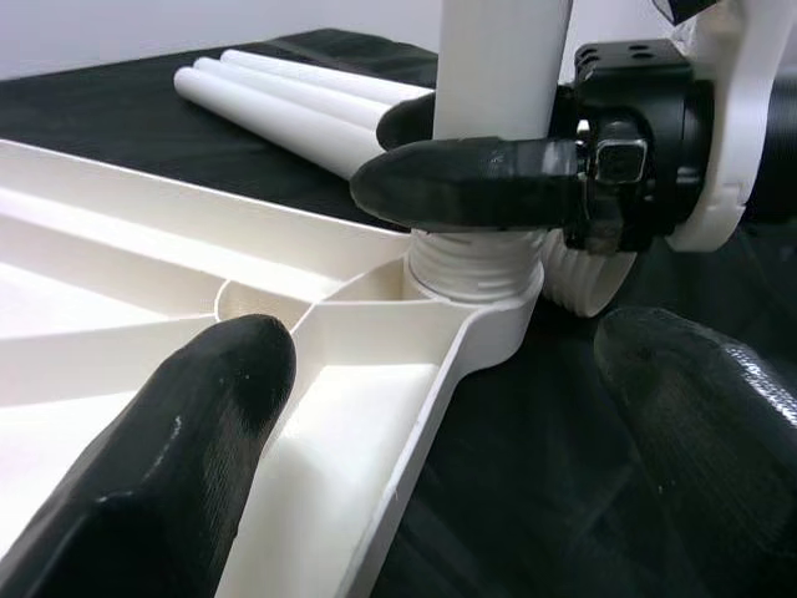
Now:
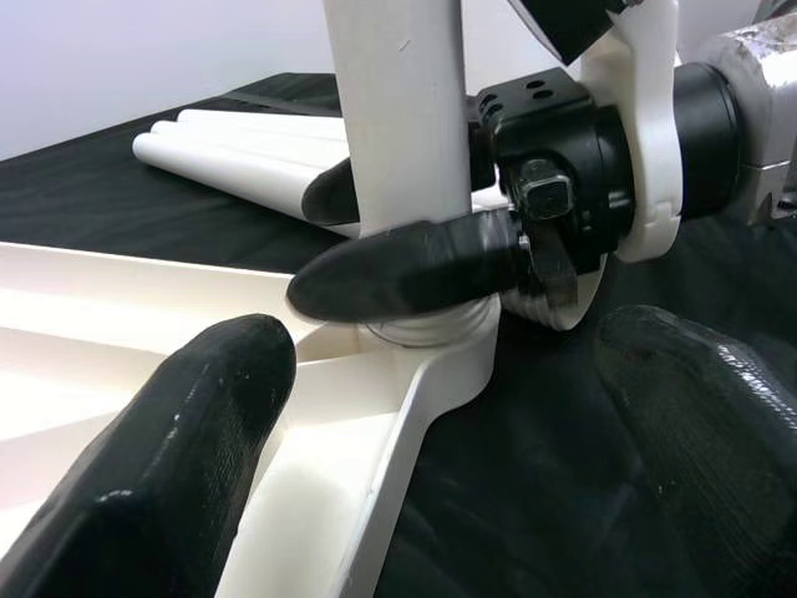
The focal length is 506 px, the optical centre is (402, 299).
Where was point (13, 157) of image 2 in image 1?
[49, 72]
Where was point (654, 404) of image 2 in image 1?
on the gripper
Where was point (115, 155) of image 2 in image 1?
[154, 85]
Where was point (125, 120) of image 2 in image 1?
[166, 52]
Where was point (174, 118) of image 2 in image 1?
[218, 57]
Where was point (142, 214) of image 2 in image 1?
[177, 147]
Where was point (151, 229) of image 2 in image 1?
[185, 163]
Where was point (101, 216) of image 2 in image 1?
[136, 142]
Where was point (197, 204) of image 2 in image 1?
[233, 146]
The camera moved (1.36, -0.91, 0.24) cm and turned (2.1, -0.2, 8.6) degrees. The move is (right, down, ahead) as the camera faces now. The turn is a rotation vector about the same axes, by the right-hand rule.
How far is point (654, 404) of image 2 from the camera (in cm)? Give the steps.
In image 1: it moves with the camera, so can't triangulate
Depth ≈ 7.9 cm
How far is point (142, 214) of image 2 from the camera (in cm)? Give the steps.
In image 1: (177, 147)
Lens distortion: small
Without the rotation = (177, 147) rotated by (-2.1, 0.2, -8.6) degrees = (163, 202)
Parallax in x = 163 - 142 = 21 px
Pixels from centre = 163 - 402 = -239 px
Depth = (focal length * move right - pixels from centre * move ahead) / parallax = (506 * 1.36 - (-239) * 0.24) / 21 = (688.16 - (-57.36)) / 21 = 745.52 / 21 = 35.5 cm
